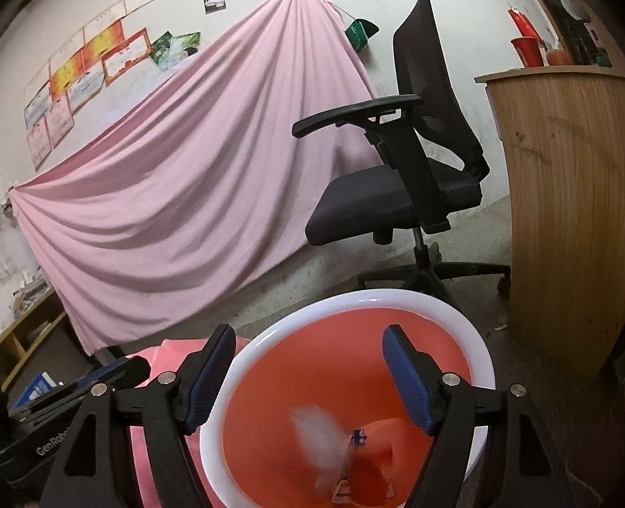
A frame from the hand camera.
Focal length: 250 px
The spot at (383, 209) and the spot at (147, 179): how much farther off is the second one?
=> 14.6 in
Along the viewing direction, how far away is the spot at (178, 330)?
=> 44.8 in
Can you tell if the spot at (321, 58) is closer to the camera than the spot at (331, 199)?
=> No
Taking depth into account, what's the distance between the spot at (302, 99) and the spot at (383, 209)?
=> 26.1 in
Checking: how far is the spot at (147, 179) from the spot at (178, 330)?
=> 30.1 in
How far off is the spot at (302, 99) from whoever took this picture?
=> 33.8 in
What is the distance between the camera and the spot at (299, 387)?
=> 11.8 in
